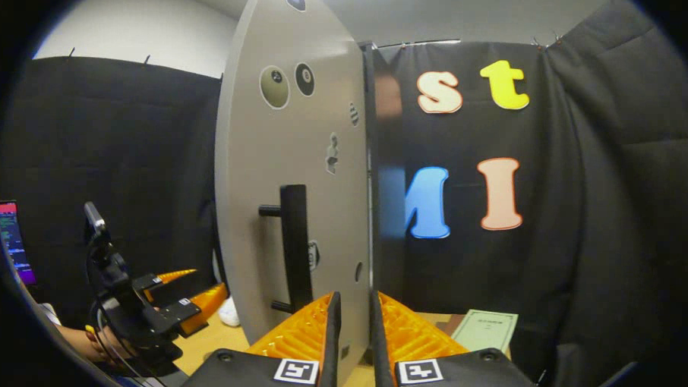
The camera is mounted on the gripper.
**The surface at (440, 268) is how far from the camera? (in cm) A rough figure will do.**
89 centimeters.

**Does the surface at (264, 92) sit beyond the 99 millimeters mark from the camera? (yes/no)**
Yes.

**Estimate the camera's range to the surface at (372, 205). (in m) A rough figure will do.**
0.47 meters.

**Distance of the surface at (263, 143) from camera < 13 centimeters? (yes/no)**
No.

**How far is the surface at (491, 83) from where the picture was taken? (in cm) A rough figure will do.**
80 centimeters.

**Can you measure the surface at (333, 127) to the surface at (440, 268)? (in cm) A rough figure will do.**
82 centimeters.

